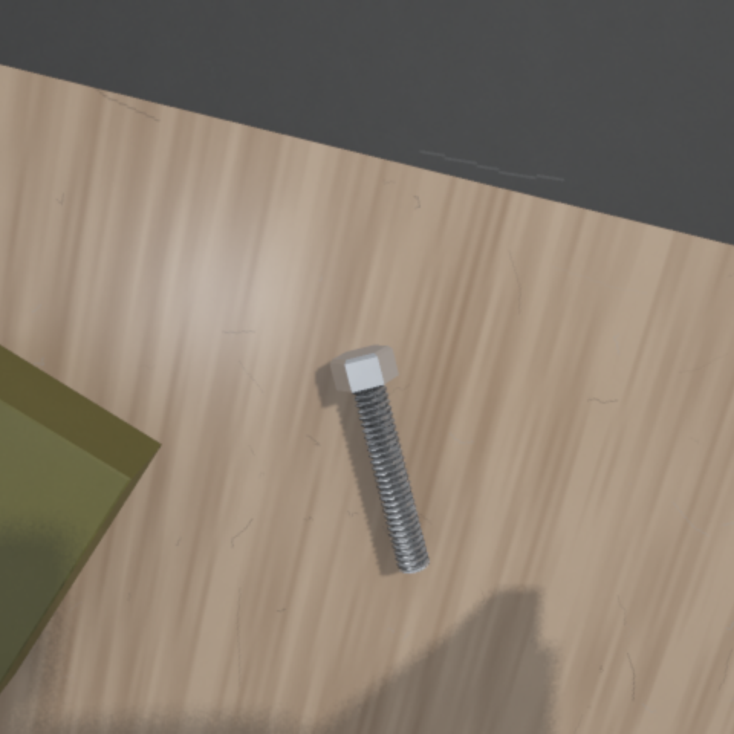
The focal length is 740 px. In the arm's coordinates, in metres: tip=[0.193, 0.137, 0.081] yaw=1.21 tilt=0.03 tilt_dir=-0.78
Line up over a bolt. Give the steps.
Bolt: pixel (384, 447)
Spot straight below the gripper: (356, 514)
Error right in the picture ~ 0.005 m
Error up in the picture ~ 0.014 m
Picture right, in the arm's axes = (cos(yaw), sin(yaw)) = (cos(1.21), sin(1.21)) = (0.353, 0.936)
Picture up, in the arm's axes = (-sin(yaw), cos(yaw)) = (-0.936, 0.353)
Move = error right * picture right + error up * picture up = 0.005 * (0.353, 0.936) + 0.014 * (-0.936, 0.353) = (-0.011, 0.010) m
New position = tip + move = (0.193, 0.137) + (-0.011, 0.010) = (0.182, 0.147) m
Distance to move = sqrt((-0.011)**2 + 0.010**2) = 0.015 m
Already lined up (within 0.02 m)? 0.015 < 0.02, so yes
